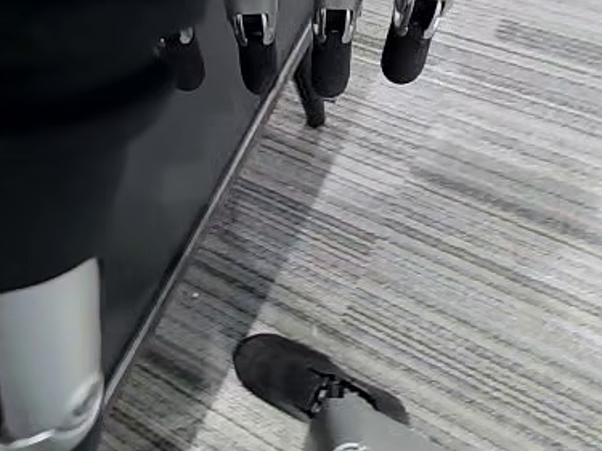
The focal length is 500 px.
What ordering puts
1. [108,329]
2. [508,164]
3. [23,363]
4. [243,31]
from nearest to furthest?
1. [23,363]
2. [243,31]
3. [108,329]
4. [508,164]

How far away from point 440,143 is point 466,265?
151mm

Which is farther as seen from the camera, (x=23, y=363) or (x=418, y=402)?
(x=418, y=402)

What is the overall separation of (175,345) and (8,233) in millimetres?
574

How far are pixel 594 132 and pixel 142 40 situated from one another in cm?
64.3

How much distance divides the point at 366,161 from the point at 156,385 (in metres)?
0.367

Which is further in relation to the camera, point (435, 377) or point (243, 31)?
point (435, 377)

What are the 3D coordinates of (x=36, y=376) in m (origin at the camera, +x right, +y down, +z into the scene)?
(-0.039, 0.022, 0.074)

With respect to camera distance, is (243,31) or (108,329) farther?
(108,329)

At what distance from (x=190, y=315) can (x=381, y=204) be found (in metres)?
0.265

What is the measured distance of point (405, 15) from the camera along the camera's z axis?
5.81 inches

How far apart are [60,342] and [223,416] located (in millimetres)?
539

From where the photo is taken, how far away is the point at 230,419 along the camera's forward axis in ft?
1.877

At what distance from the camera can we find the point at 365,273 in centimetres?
58.9

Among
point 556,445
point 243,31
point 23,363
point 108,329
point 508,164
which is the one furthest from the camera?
point 508,164

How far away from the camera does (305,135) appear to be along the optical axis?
0.649 metres

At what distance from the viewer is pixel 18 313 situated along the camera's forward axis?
6.7 cm

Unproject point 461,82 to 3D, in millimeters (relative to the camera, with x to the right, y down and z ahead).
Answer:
(200, -179, 631)

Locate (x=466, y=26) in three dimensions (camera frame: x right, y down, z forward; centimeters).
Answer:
(21.3, -25.7, 65.0)

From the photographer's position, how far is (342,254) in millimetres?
599

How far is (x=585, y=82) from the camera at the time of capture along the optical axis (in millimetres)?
605

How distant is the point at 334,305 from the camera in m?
0.585

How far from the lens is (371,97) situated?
64.7 cm
